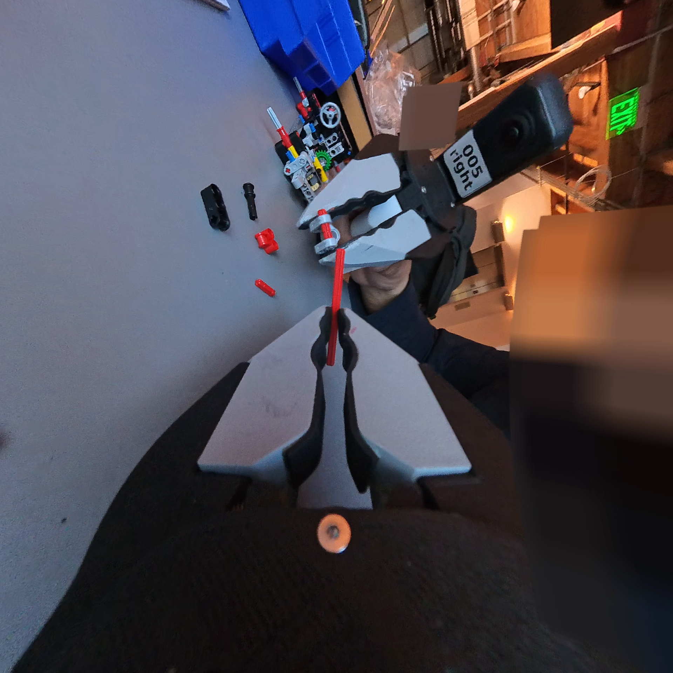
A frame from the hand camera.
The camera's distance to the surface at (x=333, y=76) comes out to 44.3 centimeters.
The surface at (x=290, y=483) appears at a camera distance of 7.3 centimeters.
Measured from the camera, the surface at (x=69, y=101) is 10.1 centimeters away.
